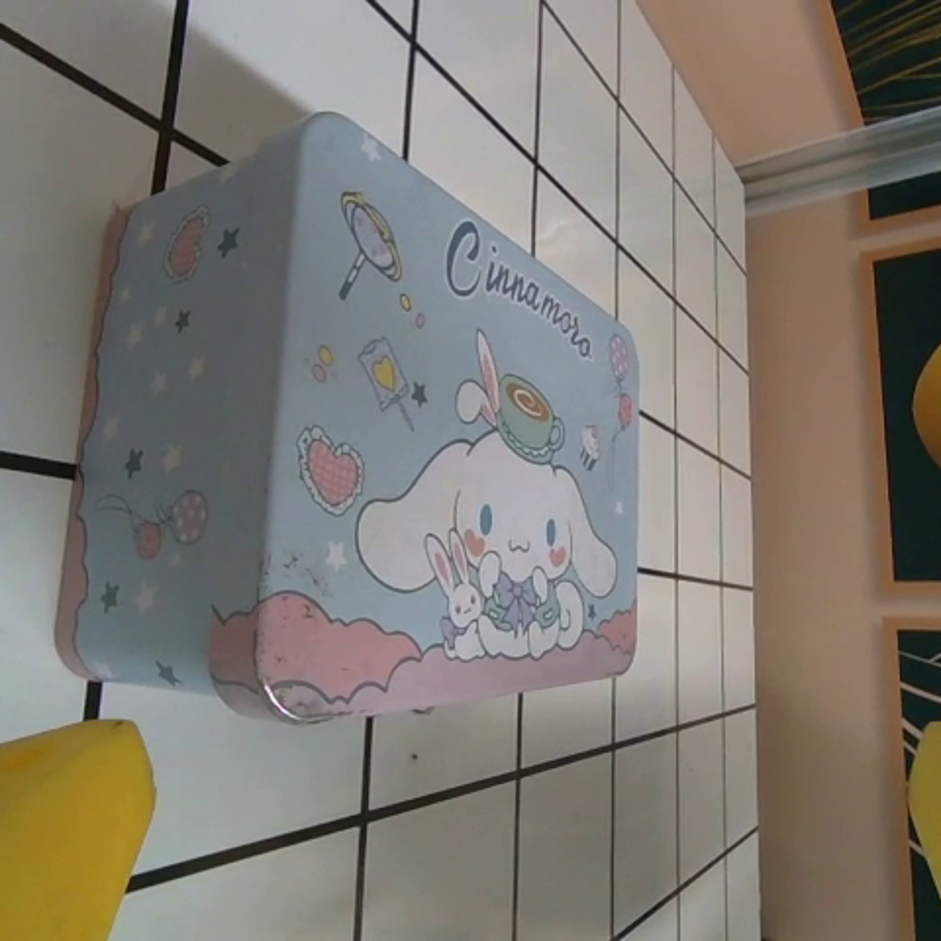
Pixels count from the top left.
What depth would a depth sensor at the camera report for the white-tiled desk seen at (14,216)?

180 mm

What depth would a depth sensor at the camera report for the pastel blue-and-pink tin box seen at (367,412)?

169 mm

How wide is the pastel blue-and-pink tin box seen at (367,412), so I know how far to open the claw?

126 mm

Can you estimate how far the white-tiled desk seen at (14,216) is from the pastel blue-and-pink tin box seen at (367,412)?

98 mm

